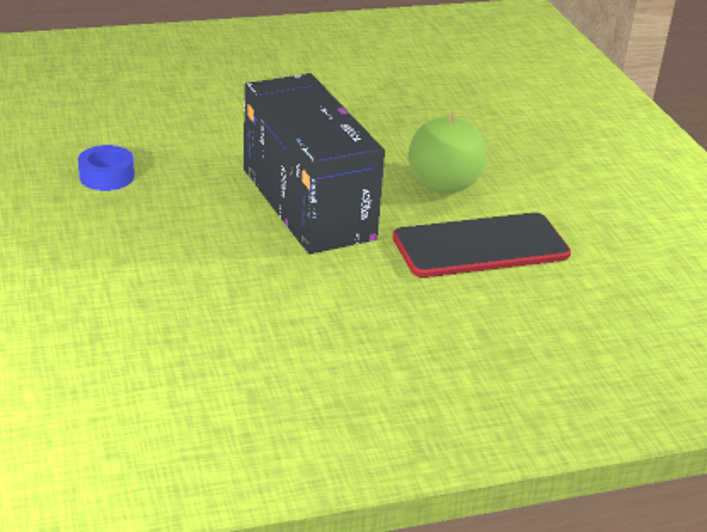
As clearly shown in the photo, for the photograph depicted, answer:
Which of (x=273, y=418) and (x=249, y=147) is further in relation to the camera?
(x=249, y=147)

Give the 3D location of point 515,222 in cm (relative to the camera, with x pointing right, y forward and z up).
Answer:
(14.2, 107.5, 3.8)

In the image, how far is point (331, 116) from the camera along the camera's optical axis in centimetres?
104.4

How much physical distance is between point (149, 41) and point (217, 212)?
14.18 inches

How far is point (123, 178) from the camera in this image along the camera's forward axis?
109.5 cm

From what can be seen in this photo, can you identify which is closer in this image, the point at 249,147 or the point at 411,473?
the point at 411,473

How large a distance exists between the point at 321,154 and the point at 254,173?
136 millimetres

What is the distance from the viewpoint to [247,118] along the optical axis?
3.599ft

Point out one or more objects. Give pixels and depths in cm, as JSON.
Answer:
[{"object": "phone", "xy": [479, 244], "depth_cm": 104.2}, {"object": "box", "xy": [312, 162], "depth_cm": 97.8}]

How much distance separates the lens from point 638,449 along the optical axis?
0.854 metres

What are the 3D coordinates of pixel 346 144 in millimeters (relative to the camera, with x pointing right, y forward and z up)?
(-6, 1006, 100)

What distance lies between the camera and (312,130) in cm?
102.2

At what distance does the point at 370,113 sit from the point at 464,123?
0.168 metres

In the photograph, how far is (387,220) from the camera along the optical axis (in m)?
1.080

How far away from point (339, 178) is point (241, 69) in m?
0.361

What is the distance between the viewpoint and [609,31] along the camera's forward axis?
8.359 feet

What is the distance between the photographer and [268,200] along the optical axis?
109.1cm
